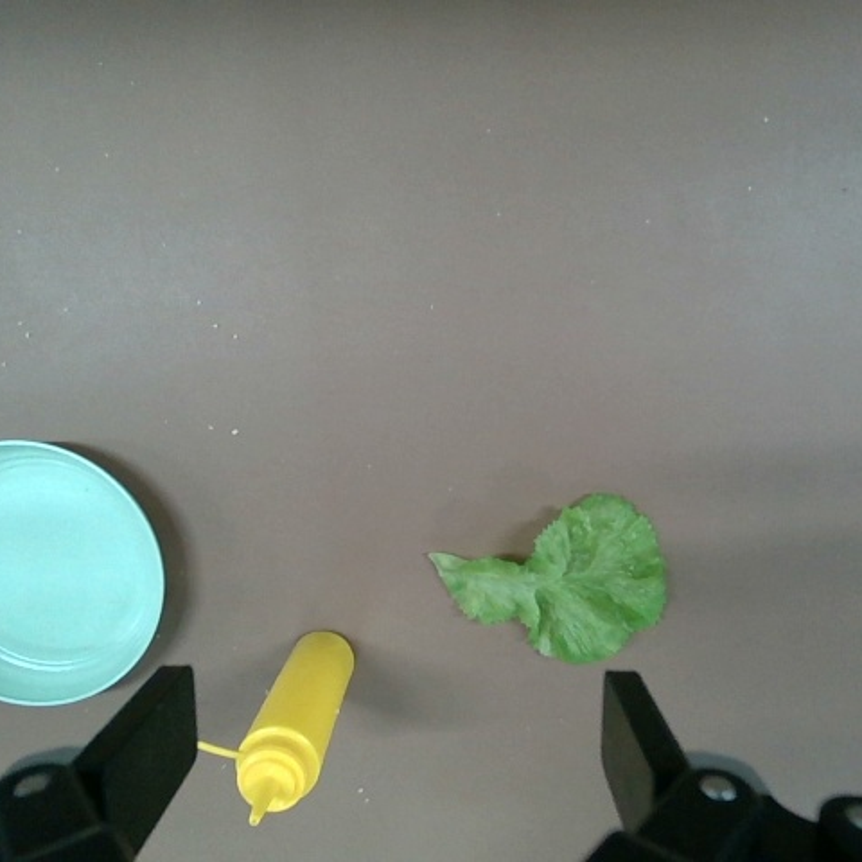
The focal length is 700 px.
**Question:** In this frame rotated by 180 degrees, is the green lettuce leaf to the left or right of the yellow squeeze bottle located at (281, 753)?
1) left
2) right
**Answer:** 1

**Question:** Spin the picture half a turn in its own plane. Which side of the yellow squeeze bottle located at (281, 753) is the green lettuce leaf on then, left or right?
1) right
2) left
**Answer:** 2

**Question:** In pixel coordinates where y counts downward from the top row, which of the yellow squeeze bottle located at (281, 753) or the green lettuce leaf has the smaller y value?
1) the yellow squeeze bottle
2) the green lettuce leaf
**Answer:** 2

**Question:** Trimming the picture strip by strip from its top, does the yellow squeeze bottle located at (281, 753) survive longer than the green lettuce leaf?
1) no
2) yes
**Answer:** 2

